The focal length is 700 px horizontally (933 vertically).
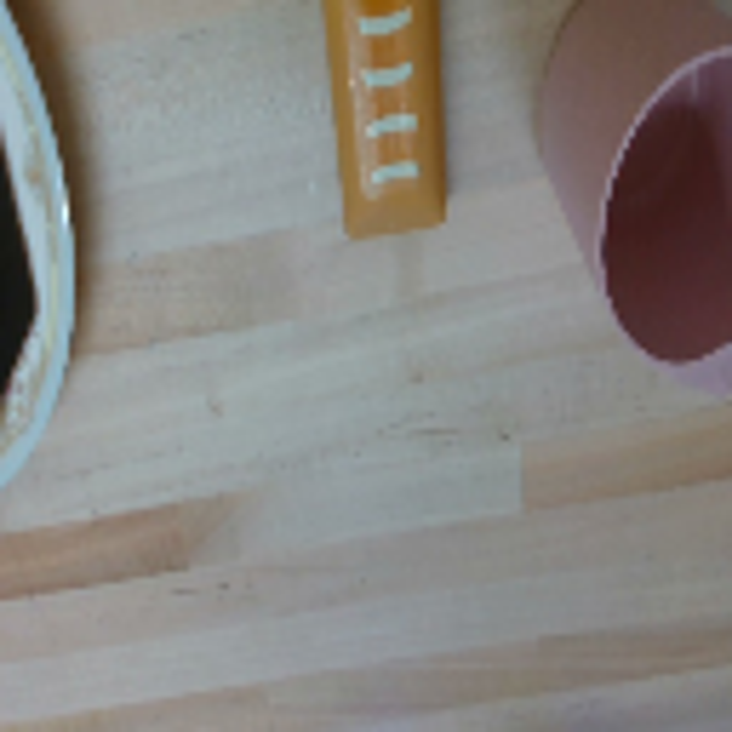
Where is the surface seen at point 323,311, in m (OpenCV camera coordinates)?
(-0.022, -0.020, 0.349)

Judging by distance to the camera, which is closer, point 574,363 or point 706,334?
point 706,334

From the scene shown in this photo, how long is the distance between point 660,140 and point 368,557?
222 millimetres

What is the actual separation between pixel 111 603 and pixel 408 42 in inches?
11.24

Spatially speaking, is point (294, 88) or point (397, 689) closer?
point (294, 88)

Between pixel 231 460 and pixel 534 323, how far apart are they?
0.167 metres

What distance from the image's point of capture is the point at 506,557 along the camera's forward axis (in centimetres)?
41.0

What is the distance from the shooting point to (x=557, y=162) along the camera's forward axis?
29.1 cm

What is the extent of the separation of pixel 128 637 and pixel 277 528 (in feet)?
0.348

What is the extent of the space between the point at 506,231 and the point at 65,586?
0.929 ft

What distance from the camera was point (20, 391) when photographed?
33.9 centimetres

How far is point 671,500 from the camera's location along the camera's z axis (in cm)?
39.8

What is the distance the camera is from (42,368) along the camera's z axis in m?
0.336

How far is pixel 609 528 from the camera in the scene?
40.6 cm

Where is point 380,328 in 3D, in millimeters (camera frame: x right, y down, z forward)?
(7, -13, 354)

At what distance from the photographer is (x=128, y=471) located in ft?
1.238

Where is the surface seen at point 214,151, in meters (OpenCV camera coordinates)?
(-0.069, -0.072, 0.319)

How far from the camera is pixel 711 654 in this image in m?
0.438

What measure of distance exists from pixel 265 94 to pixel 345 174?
0.045 metres

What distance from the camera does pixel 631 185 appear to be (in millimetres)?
323
